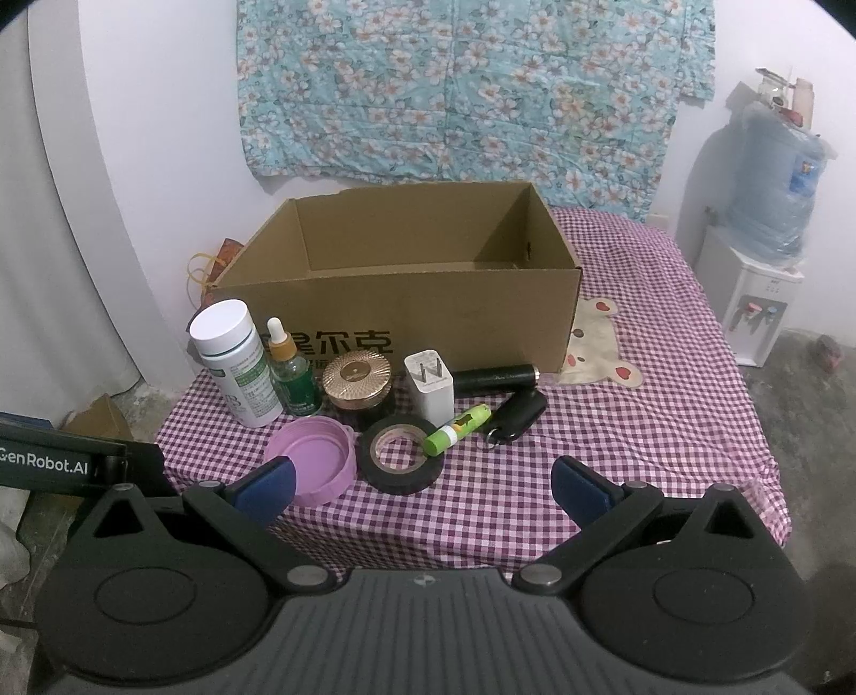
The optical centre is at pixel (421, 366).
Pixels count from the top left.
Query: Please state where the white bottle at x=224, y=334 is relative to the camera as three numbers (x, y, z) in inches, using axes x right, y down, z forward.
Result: (-5.2, -0.6, 9.3)
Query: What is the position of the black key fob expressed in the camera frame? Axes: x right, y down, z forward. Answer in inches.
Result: (2.6, 1.5, 10.4)
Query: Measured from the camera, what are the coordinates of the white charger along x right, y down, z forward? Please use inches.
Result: (0.1, 0.6, 10.1)
